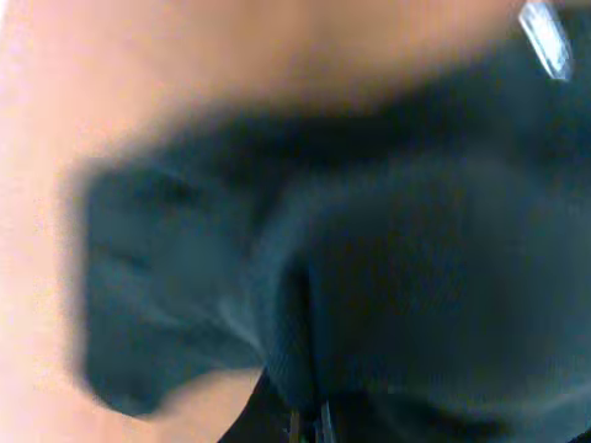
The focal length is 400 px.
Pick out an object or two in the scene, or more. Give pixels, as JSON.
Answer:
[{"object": "small white logo", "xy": [543, 36]}]

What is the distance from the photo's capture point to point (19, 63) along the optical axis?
37.5 centimetres

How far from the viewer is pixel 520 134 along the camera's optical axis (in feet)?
0.69

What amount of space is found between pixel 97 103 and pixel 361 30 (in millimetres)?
223

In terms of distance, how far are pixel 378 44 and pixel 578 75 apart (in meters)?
0.11

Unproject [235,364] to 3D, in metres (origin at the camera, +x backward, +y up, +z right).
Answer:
(-0.277, -0.099, -0.041)

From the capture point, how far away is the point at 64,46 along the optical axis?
34.7 centimetres

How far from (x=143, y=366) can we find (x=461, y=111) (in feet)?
0.95

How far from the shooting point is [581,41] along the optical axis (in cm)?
20.0

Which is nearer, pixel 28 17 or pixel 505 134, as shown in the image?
pixel 505 134

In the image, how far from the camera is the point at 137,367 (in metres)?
0.32

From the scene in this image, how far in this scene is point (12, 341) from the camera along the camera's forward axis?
1.271 feet

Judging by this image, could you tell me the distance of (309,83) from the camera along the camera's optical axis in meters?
0.26

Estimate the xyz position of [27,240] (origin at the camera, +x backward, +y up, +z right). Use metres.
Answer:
(-0.376, -0.018, -0.249)

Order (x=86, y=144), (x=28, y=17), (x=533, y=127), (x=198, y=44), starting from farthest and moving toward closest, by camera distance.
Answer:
(x=28, y=17), (x=86, y=144), (x=198, y=44), (x=533, y=127)

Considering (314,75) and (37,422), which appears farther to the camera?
(37,422)

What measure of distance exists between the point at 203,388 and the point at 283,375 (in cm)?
25.0

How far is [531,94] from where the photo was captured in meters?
0.21
